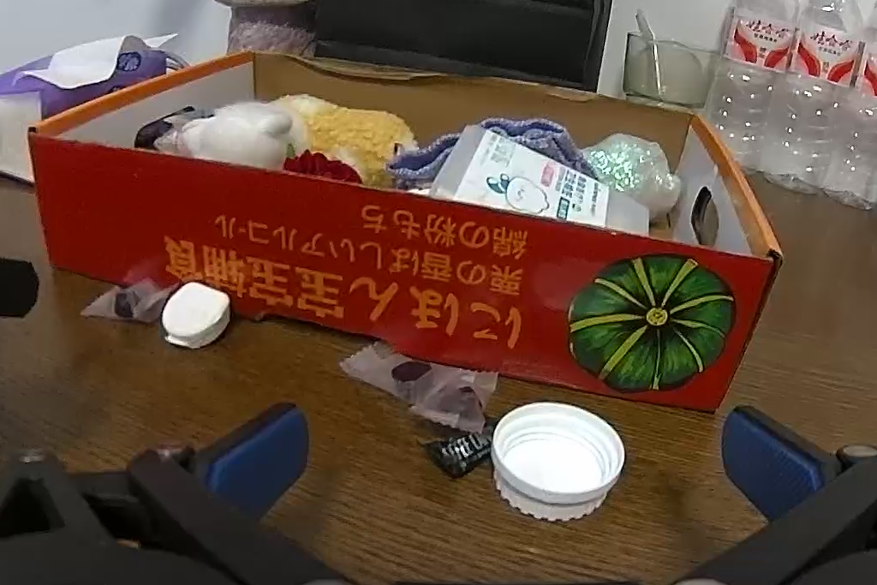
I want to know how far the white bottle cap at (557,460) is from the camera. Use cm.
18.8
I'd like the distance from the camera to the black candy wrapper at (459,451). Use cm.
19.4
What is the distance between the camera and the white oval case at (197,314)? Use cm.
23.0
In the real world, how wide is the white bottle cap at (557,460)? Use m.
0.040
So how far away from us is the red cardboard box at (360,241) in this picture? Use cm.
22.4
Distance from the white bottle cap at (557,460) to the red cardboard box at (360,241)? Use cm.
10.3
